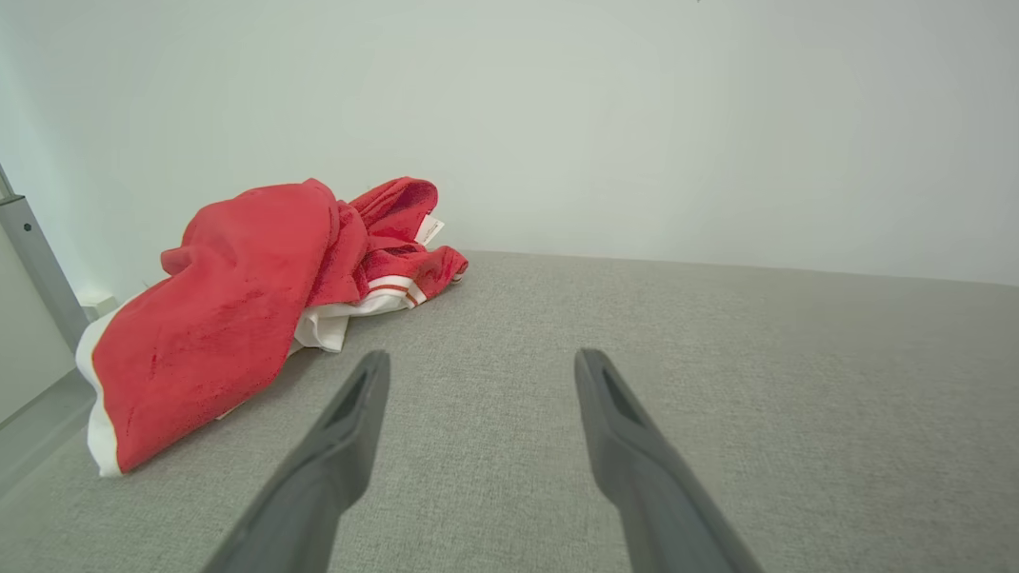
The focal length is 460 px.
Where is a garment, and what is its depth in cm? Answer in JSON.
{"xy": [292, 260], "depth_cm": 30.2}
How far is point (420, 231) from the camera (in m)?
0.42
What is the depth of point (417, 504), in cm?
23.3
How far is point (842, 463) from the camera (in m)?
0.23
